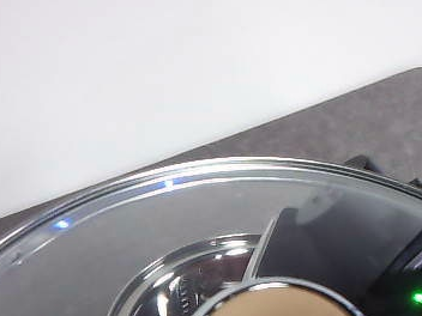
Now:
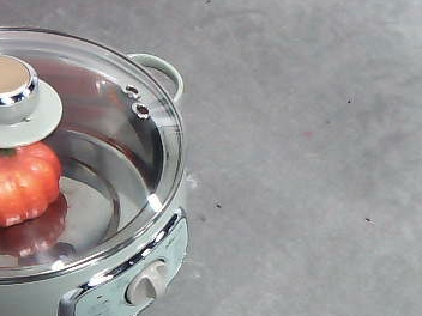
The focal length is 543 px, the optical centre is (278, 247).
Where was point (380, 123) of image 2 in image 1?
out of view
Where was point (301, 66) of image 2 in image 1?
out of view
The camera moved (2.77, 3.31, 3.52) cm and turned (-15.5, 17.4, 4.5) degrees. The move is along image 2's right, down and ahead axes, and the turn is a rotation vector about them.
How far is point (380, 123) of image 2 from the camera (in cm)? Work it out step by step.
Same point in image 1: out of view, so can't triangulate
Depth ≈ 68.9 cm
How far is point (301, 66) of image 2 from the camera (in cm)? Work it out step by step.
Same point in image 1: out of view, so can't triangulate
Depth ≈ 72.1 cm
